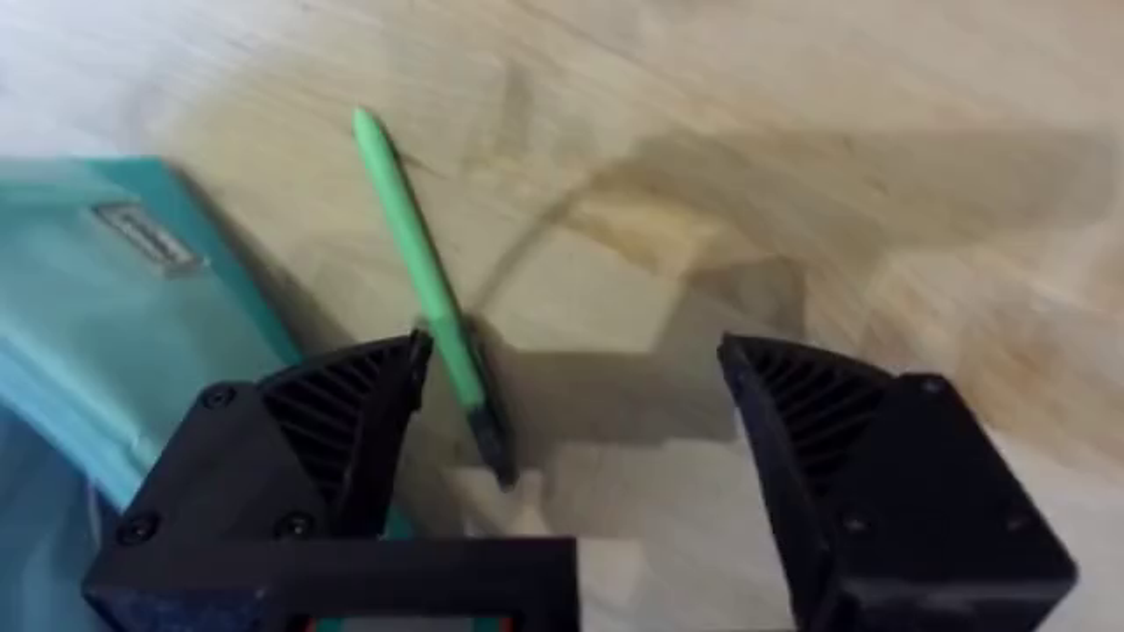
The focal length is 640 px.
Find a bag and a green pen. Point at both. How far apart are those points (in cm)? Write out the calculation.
Bag: pixel (123, 316), depth ≈ 18.6 cm
Green pen: pixel (424, 281), depth ≈ 23.6 cm
Gap in the image plane ≈ 7.7 cm
Depth gap = 23.6 - 18.6 = 5.0 cm
Distance = √(gap in the image plane² + depth gap²) = √(7.7² + 5.0²) = 9.2 cm
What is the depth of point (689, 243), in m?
0.228
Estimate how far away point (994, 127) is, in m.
0.209
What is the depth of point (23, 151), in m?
0.267
